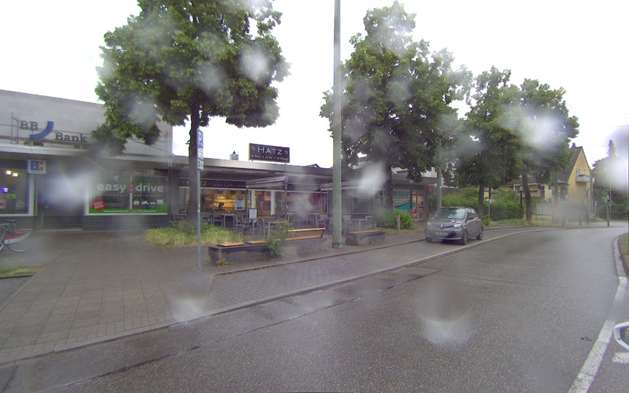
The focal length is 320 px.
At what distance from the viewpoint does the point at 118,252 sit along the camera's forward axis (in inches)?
370

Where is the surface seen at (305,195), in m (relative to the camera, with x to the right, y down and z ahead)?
(-0.99, -0.27, 27.20)

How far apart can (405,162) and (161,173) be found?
14202 mm

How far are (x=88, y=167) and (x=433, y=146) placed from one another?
19694 mm

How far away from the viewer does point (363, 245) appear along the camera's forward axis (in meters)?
11.6

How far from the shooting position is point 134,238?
12.8 m

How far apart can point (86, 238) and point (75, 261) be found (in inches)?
211

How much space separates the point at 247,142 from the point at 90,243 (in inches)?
420

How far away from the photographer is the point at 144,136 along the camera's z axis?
14.4 metres

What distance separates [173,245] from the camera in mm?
11010

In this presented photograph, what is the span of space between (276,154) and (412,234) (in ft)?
33.3

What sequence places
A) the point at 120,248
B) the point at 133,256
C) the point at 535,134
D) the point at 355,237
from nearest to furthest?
1. the point at 133,256
2. the point at 120,248
3. the point at 355,237
4. the point at 535,134

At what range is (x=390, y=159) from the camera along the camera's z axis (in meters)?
19.3

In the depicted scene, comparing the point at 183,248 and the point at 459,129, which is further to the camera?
the point at 459,129

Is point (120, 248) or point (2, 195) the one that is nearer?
point (120, 248)

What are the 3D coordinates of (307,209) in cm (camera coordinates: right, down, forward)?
(-66, 74, 2326)

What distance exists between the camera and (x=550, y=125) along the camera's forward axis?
2716 centimetres

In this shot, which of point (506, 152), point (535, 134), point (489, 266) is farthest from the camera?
point (535, 134)

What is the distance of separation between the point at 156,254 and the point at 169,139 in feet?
35.8

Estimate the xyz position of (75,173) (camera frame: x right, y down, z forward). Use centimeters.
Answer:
(-1306, -134, 1748)

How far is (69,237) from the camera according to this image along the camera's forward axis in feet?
42.3

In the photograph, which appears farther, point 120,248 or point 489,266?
point 120,248

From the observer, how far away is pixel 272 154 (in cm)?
2085
